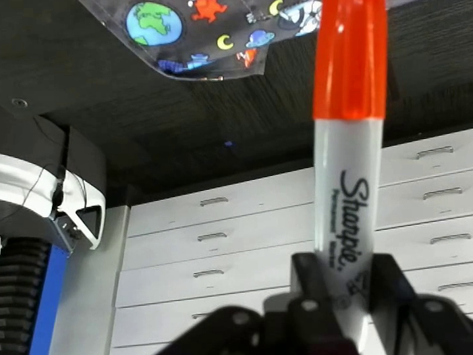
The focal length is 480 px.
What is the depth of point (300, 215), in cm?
185.8
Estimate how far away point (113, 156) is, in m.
1.965
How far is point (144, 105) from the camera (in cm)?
163.4
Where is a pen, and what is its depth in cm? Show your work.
Pixel: (349, 83)
Opposite edges: (314, 169), (378, 172)
Apparent size = √((378 − 314)² + (172 − 169)²) = 64 px
Physical size ≈ 2.0 cm
Distance = focal length × physical size ÷ apparent size = 480 × 2.0 ÷ 64 = 15.0 cm
